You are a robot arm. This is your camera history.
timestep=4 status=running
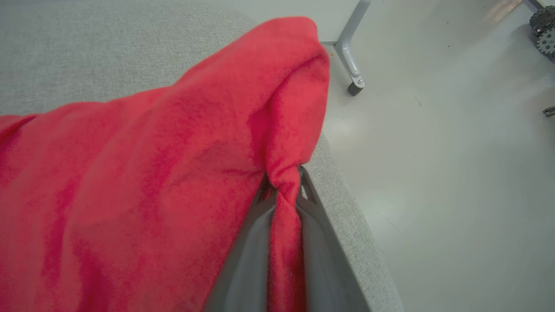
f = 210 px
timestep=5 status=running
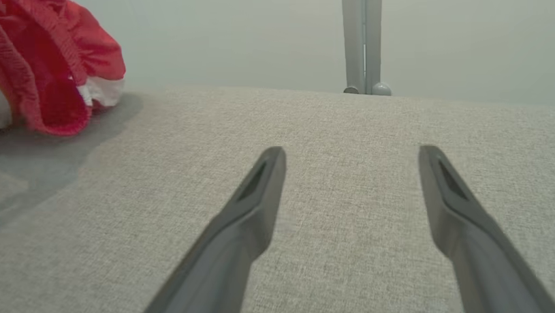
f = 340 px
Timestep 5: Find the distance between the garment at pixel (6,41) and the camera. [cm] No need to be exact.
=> 31 centimeters
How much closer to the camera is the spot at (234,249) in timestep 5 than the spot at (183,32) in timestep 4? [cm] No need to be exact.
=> 15 centimeters
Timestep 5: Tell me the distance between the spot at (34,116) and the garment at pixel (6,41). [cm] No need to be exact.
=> 7 centimeters
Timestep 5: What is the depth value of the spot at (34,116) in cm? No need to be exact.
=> 34 centimeters
